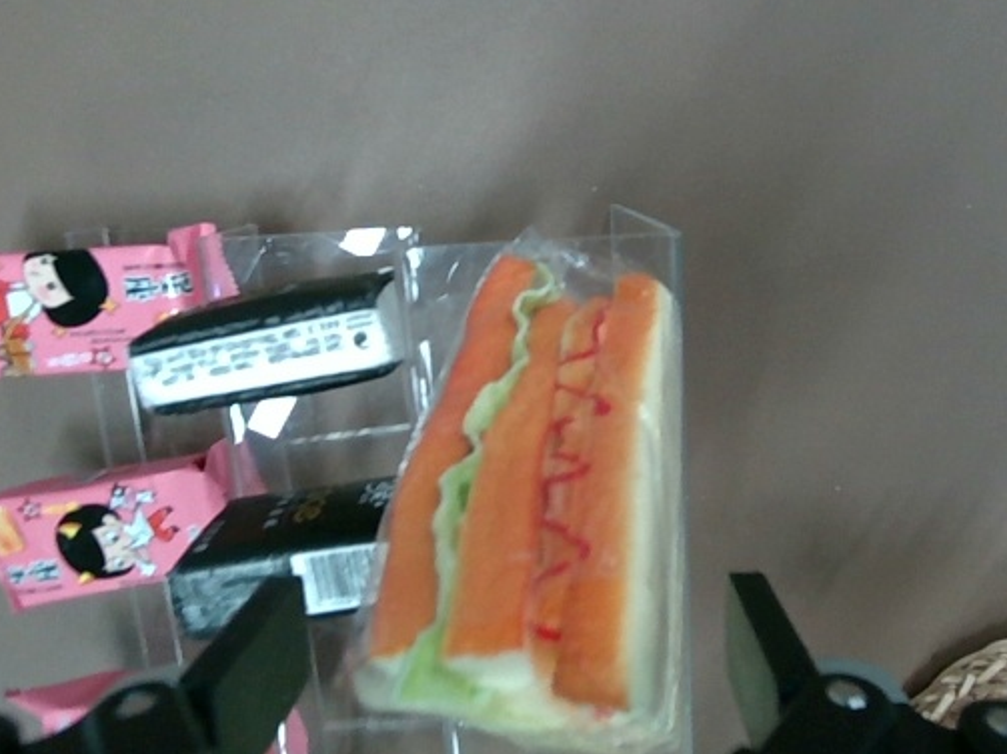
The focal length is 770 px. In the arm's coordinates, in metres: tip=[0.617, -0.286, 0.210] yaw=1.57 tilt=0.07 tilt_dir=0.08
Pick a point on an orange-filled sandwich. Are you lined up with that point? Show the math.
Orange-filled sandwich: pixel (531, 501)
Where the gripper would land: (522, 585)
Offset right in the image: about 0.003 m
Offset up in the image: about 0.024 m
Image right, in the arm's axes = (cos(yaw), sin(yaw)) = (cos(1.57), sin(1.57)) = (0.001, 1.000)
Image up, in the arm's axes = (-sin(yaw), cos(yaw)) = (-1.000, 0.001)
Move = offset right * image right + offset up * image up = 0.003 * (0.001, 1.000) + 0.024 * (-1.000, 0.001) = (-0.024, 0.003) m
Goal = tip + move = (0.617, -0.286) + (-0.024, 0.003) = (0.593, -0.283) m
Distance to move = sqrt((-0.024)^2 + 0.003^2) = 0.024 m
Lined up (within 0.02 m)? 0.024 >= 0.02, so no
